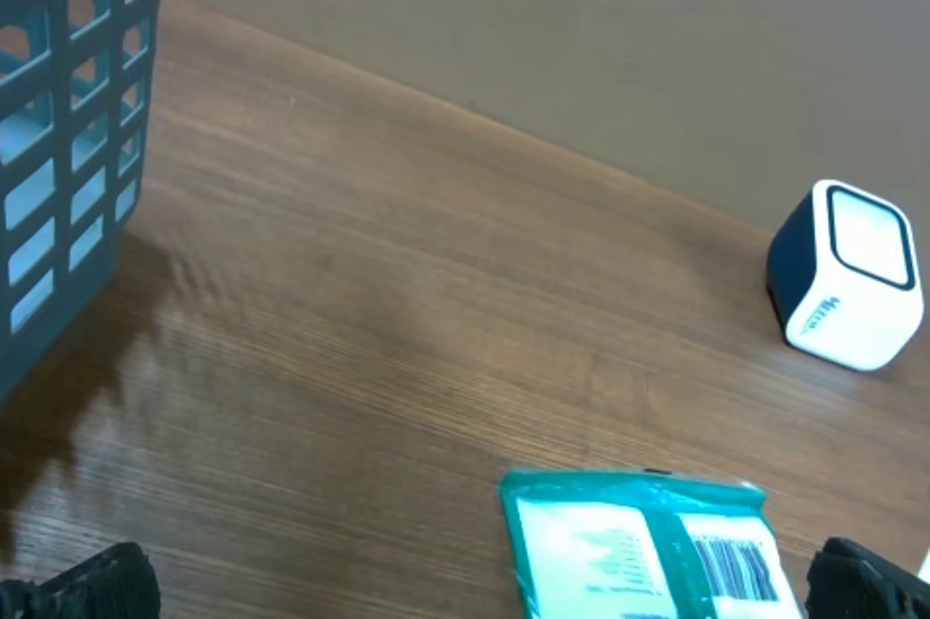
Input: Move the end effector until it points at the large green package at pixel x=665, y=618 — how far in each direction, sideways and vertical in centimeters?
Output: 7 centimeters to the right, then 14 centimeters down
Input: After going 20 centimeters forward, am I still short of the large green package at pixel x=665, y=618? True or false?
Output: false
Input: What's the lateral misalignment of the basket at pixel x=4, y=81 relative to the jaws in centimeters?
Output: 12 centimeters to the left
Input: Would the basket at pixel x=4, y=81 remain out ahead of the end effector after it moves 20 centimeters forward? True or false?
Output: false
Input: vertical offset of the basket at pixel x=4, y=81 from the tool axis in the gripper frame in centimeters?
Output: 6 centimeters up
